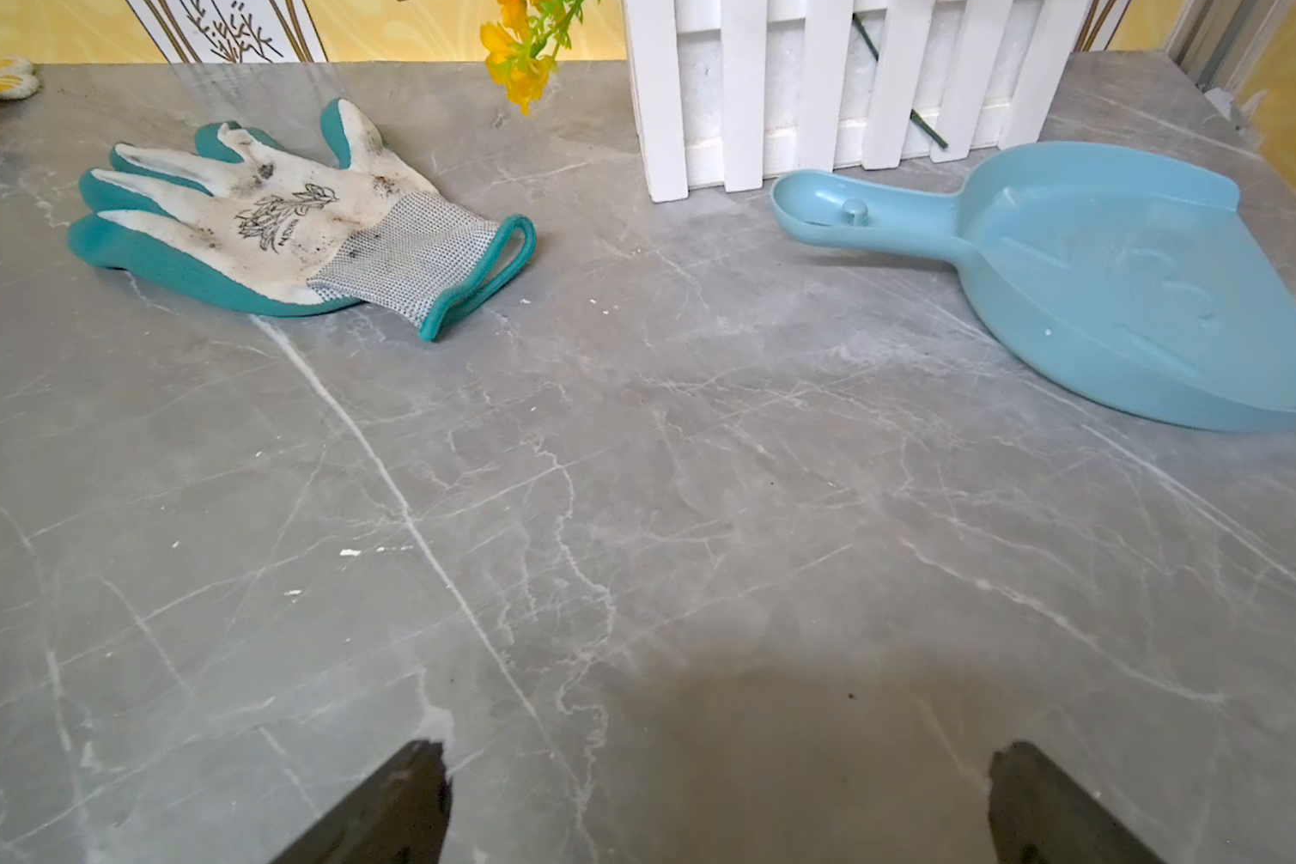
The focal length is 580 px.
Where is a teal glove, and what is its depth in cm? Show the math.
Location: (257, 229)
Edge pixels: (87, 174), (534, 243)
Size in pixels = √((534 − 87)² + (243 − 174)²) = 452 px
True size ≈ 21.3 cm
Distance from the camera = focal length × true size ÷ size in pixels = 580 × 21.3 ÷ 452 = 27.3 cm
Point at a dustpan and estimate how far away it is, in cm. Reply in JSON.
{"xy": [1116, 272], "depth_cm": 23.6}
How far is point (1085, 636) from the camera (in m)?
0.162
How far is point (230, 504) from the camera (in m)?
0.194
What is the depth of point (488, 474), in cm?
19.8
